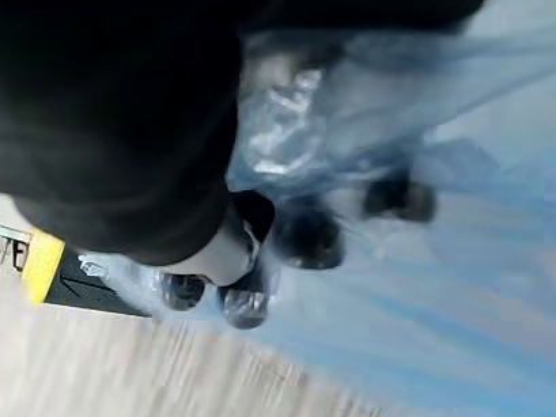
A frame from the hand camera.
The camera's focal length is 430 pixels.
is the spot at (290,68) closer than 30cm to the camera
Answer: Yes
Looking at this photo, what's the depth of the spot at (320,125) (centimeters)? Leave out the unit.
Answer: 16.1
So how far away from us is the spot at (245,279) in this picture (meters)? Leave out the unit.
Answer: 0.124
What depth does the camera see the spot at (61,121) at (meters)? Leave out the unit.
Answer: 0.046
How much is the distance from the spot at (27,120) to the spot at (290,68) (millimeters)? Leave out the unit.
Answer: 70
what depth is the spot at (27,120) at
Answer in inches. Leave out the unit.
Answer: 1.8
